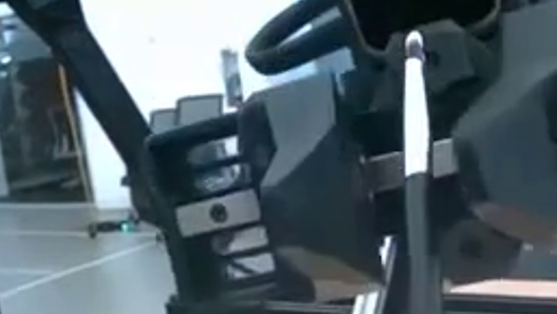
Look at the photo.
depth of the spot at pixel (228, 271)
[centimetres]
22.7 cm.
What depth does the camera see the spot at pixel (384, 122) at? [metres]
0.200 m.
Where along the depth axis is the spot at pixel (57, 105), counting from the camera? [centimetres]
494.1 cm.
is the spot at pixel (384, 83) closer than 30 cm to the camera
Yes.
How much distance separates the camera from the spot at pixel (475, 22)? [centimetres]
20.6 cm.
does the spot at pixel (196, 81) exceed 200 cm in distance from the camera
Yes.
